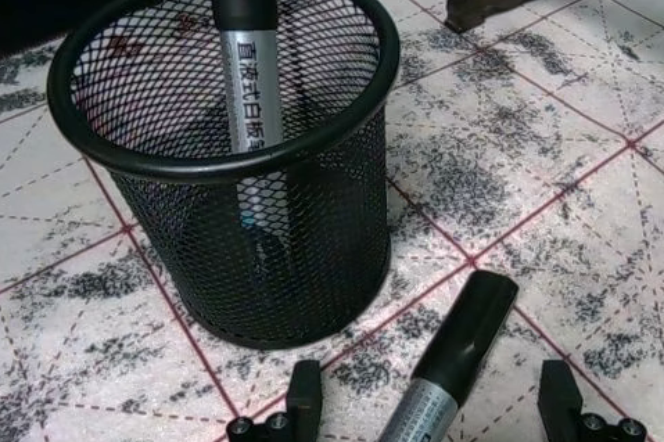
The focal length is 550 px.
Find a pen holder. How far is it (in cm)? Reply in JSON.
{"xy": [136, 79], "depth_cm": 17.2}
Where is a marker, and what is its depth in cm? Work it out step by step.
Pixel: (447, 370)
Edges: (412, 380), (459, 405)
Span in the image = √((459 − 412)² + (405 − 380)²) = 53 px
Physical span ≈ 1.7 cm
Depth = focal length × physical span ÷ span in the image = 550 × 1.7 ÷ 53 = 17.6 cm
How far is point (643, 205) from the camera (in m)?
0.233
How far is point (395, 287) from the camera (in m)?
0.208
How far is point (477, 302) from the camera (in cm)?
18.3
